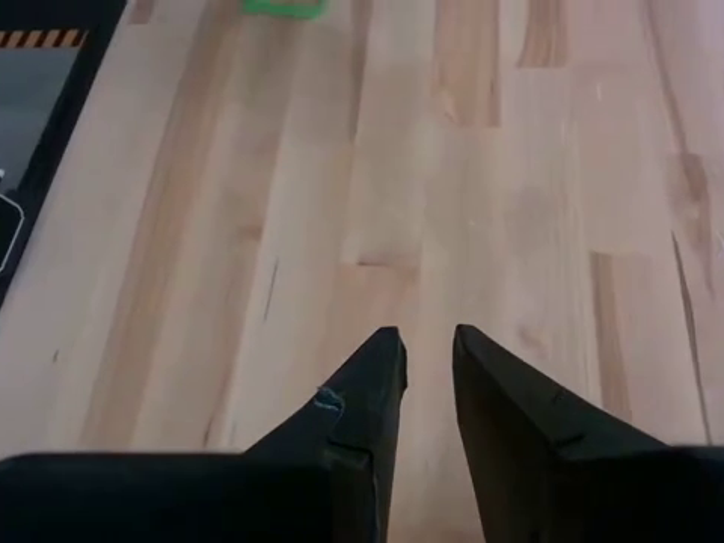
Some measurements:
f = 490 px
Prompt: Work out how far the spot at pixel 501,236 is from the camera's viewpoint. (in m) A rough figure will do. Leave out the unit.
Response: 0.26

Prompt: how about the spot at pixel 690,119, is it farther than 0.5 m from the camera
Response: No.

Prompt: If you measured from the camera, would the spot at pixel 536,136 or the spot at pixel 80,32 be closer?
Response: spot at pixel 536,136

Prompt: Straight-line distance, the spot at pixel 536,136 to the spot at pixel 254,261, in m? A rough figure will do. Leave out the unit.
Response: 0.18

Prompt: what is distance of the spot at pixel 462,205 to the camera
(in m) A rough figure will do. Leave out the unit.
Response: 0.27

